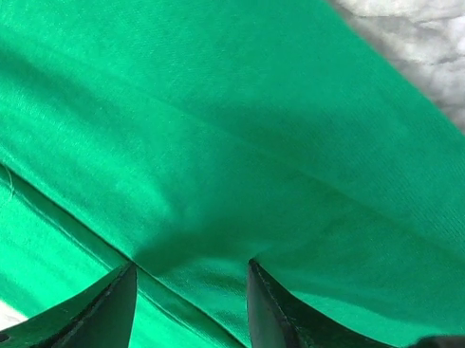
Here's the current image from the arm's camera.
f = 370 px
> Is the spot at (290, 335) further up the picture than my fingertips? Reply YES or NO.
NO
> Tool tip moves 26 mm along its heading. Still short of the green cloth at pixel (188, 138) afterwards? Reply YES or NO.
NO
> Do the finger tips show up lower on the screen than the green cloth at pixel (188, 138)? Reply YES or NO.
YES
